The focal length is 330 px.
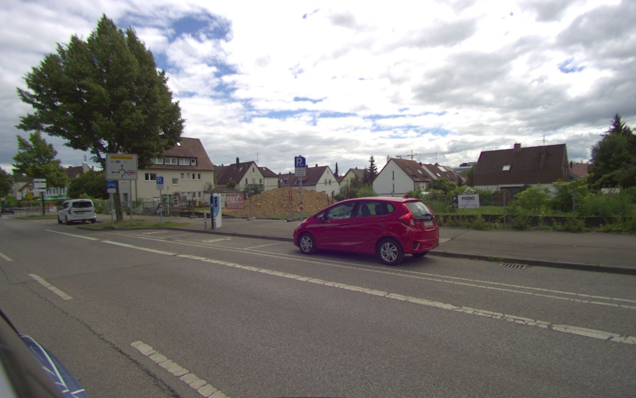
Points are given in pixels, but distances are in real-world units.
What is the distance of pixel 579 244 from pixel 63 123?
2302 cm

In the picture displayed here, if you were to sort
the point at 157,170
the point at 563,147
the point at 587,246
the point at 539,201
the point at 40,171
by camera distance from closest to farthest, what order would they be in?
the point at 587,246, the point at 539,201, the point at 40,171, the point at 563,147, the point at 157,170

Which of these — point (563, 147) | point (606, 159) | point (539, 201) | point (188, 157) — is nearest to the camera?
point (539, 201)

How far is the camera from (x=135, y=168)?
19852mm

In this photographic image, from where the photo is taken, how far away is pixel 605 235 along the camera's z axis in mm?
9128

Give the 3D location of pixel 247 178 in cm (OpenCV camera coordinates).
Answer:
(-1352, -380, 6850)

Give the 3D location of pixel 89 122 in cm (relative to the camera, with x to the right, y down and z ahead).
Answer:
(-1301, -424, 1924)

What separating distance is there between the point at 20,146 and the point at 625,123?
10982 centimetres

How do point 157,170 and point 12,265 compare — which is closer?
point 12,265

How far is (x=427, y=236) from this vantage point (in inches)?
289

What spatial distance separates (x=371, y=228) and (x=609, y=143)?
8349cm

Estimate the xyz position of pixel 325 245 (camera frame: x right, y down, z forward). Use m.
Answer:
(0.31, 1.20, 8.57)

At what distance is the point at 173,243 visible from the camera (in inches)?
467

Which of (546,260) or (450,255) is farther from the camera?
(450,255)

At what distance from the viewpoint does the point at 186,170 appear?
57.0m

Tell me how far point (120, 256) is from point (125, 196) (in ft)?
168

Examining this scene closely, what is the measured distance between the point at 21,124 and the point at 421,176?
223 ft

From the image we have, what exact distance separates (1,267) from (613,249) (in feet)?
46.7

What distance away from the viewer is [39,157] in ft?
123

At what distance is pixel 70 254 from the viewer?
987cm

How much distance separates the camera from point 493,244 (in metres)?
8.79

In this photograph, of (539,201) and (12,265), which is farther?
(539,201)

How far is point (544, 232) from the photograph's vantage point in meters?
10.0
